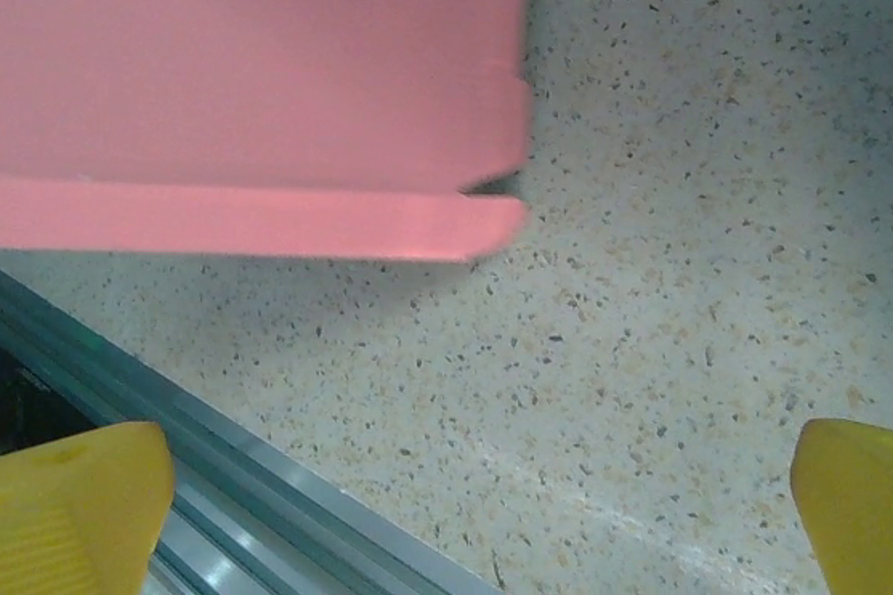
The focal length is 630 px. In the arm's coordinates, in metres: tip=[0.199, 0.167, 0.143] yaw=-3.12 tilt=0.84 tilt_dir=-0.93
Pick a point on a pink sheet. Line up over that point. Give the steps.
Pink sheet: at (238, 40)
Spot straight below the gripper: (702, 389)
Gap right in the picture ≈ -0.144 m
Gap up in the picture ≈ 0.130 m
Picture right, in the arm's axes = (cos(yaw), sin(yaw)) = (cos(-3.12), sin(-3.12)) = (-1.000, -0.022)
Picture up, in the arm's axes = (-sin(yaw), cos(yaw)) = (0.022, -1.000)
Move = gap right · picture right + gap up · picture up = -0.144 · (-1.000, -0.022) + 0.130 · (0.022, -1.000) = (0.147, -0.127) m
Target = tip + move = (0.199, 0.167) + (0.147, -0.127) = (0.346, 0.040) m
Distance to move = √(0.147² + (-0.127)²) = 0.194 m
Lined up before moving (within 0.02 m)? 0.194 ≥ 0.02, so no
